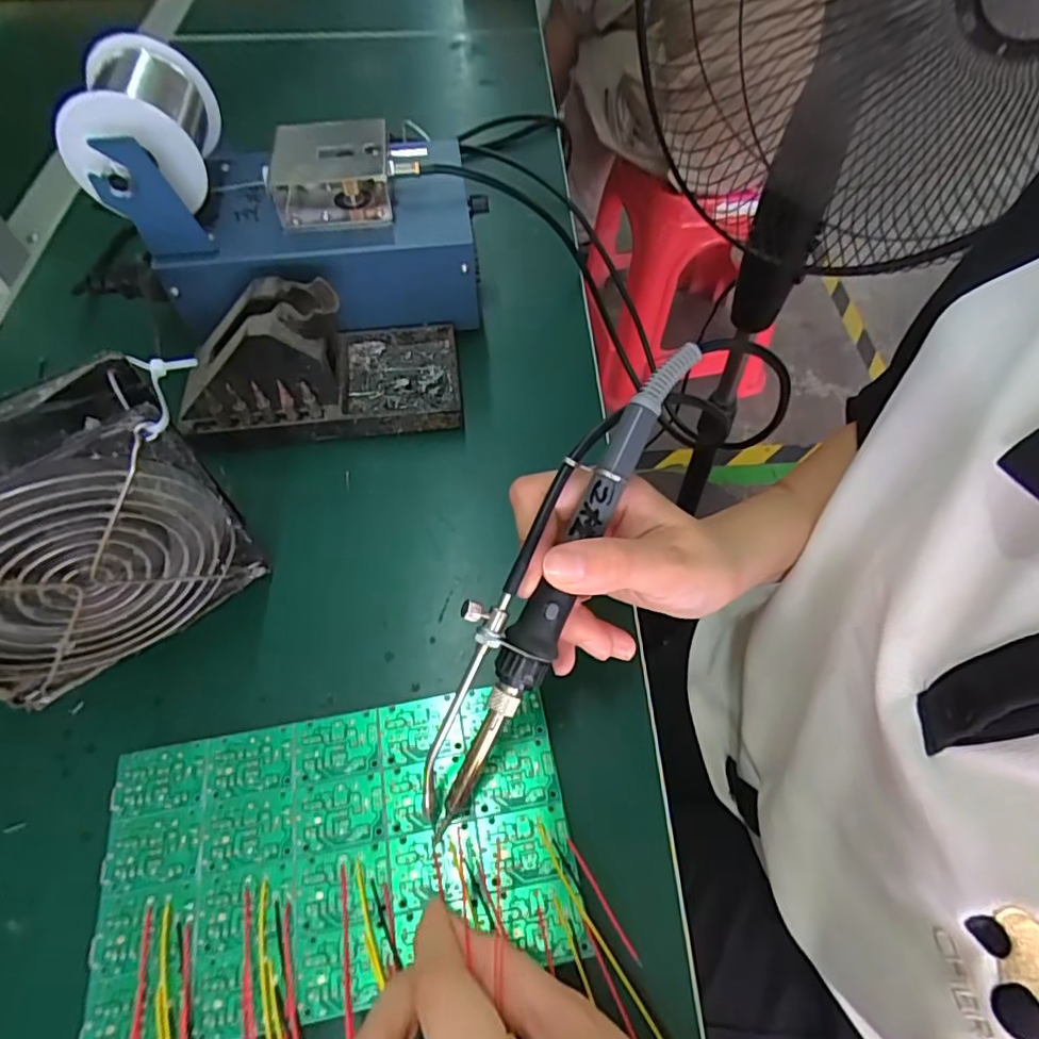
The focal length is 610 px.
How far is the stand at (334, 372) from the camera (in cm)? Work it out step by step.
Edges: (185, 382), (460, 382)
Physical span across the line of sight ≈ 15.6 cm
Span in the image = 460 - 185 = 275 px
Distance = focal length * physical span / span in the image = 610 * 15.6 / 275 = 34.6 cm
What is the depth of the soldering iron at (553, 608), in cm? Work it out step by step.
Edges: (670, 359), (438, 840)
Physical span across the line of sight ≈ 20.4 cm
Span in the image = sqrt((670 - 438)^2 + (840 - 359)^2) = 534 px
Distance = focal length * physical span / span in the image = 610 * 20.4 / 534 = 23.3 cm
